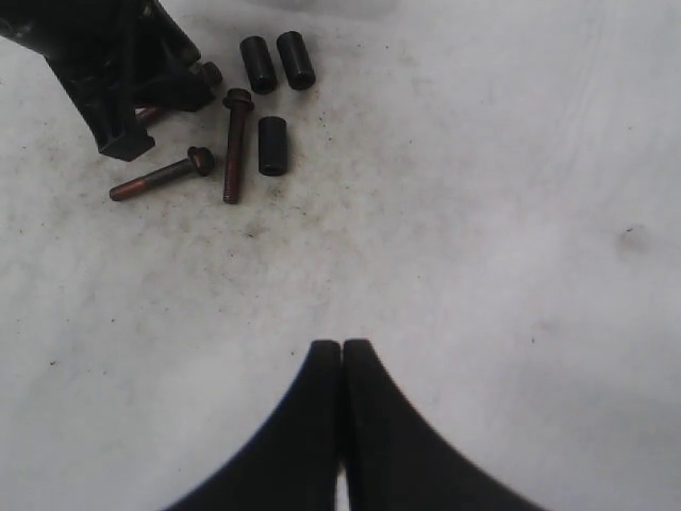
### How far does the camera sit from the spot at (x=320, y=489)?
about 6.3 cm

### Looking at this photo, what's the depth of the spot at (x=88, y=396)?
about 32.1 cm

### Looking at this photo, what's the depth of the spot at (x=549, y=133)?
about 29.9 cm

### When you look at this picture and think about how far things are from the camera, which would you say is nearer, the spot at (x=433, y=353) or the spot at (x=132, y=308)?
the spot at (x=433, y=353)

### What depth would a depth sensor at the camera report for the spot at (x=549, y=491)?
about 25.3 cm

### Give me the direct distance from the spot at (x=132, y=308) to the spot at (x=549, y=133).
about 27.3 cm

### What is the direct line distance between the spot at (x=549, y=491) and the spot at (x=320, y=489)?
about 23.5 cm

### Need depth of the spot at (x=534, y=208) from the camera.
about 29.0 cm

